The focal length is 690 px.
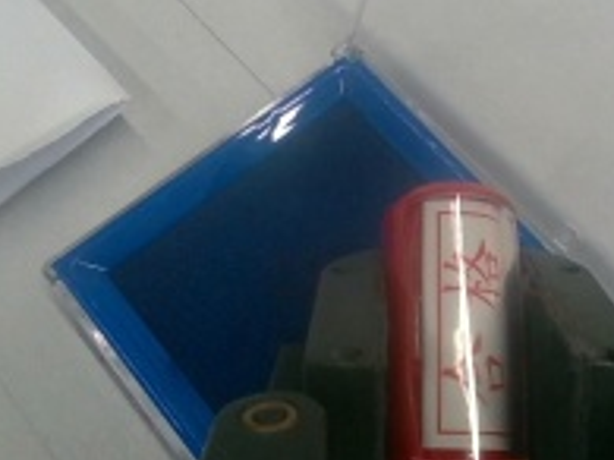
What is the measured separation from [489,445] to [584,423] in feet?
0.052

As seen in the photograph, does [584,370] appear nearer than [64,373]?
Yes

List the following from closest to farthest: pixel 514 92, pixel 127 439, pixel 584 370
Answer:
1. pixel 584 370
2. pixel 127 439
3. pixel 514 92

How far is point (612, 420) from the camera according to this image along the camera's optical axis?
0.069 m

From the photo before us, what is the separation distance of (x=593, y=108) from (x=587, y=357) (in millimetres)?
121

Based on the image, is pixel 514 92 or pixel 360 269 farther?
pixel 514 92

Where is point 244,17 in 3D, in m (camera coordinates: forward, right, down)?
(0.192, -0.016, -0.057)

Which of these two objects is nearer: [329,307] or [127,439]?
[329,307]

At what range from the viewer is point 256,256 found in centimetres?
14.9

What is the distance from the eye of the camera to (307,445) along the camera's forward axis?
2.59 inches

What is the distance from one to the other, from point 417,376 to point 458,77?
0.370 feet

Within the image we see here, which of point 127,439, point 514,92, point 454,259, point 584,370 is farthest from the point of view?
point 514,92

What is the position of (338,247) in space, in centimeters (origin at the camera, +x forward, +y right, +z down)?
(14.9, 0.7, 0.4)

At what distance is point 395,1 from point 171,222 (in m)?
0.090

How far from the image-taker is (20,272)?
16.7 centimetres

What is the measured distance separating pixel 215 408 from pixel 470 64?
11.0 cm

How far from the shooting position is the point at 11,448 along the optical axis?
152 millimetres

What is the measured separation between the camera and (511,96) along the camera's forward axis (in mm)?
176

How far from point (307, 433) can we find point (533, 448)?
0.033m

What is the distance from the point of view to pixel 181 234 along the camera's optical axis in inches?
5.94

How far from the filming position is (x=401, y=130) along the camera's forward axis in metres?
0.156

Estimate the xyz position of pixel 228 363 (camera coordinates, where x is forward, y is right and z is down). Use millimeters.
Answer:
(140, -15, 27)

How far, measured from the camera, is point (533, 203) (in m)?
0.164
